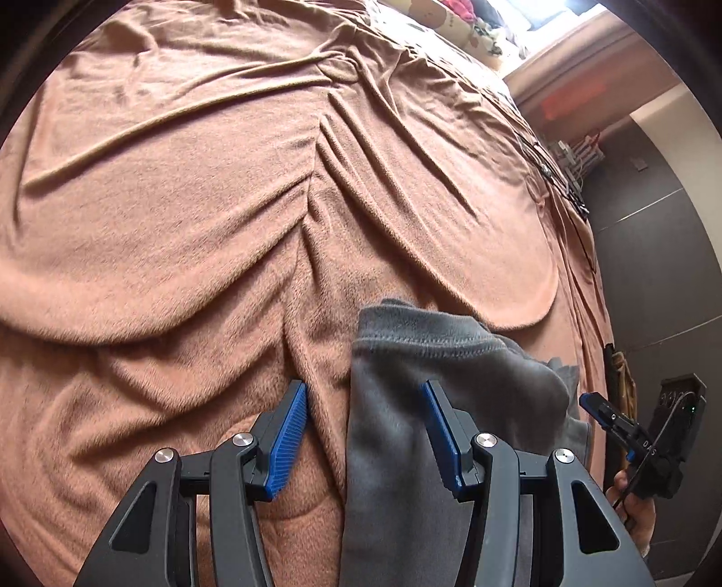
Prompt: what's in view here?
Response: A brown blanket, a folded grey garment, two black grippers with blue pads, a hand, some cables and a dark tiled floor.

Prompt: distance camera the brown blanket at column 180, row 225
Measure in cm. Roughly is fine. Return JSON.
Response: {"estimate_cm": 11}

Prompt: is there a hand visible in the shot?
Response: Yes, there's a hand at the lower right.

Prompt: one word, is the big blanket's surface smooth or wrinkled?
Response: Wrinkled

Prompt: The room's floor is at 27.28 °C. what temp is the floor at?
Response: 27.28 °C

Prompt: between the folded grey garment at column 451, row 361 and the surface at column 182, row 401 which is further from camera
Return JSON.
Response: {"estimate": "folded grey garment at column 451, row 361"}

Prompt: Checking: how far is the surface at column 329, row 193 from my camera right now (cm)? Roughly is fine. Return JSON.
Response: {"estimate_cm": 17}

